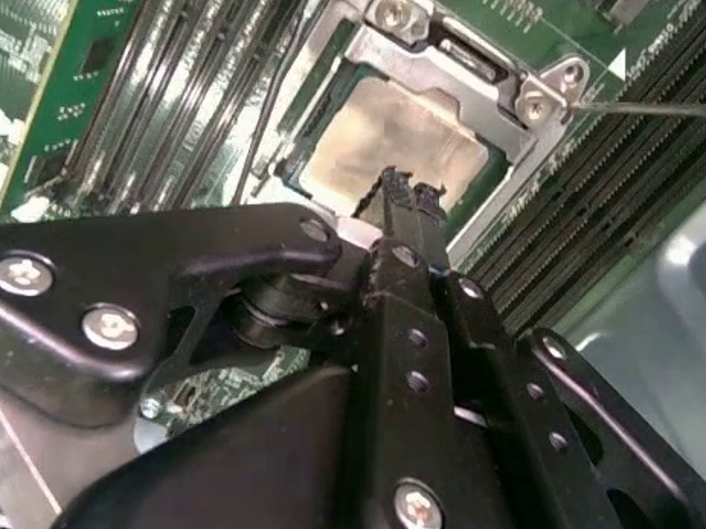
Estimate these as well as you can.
Using depth, how far is the point at (581, 105) from the cpu cover at (459, 48)?
a. 8.3 cm
b. 17.8 cm
c. 3.9 cm
c
Depth reading at the cpu cover at (459, 48)?
a. 9.7 cm
b. 6.1 cm
c. 15.5 cm
d. 3.8 cm
c
What depth would a depth sensor at the camera report for the point at (211, 439)?
a. 6.7 cm
b. 12.7 cm
a
Going by depth from the camera, is the point at (542, 224) the nearer one relative to the point at (462, 327)?
a. Yes
b. No
b
Camera distance of the point at (349, 92)?
a. 26.3 cm
b. 16.0 cm
b
Camera distance of the point at (581, 105)?
a. 30.9 cm
b. 16.5 cm
b
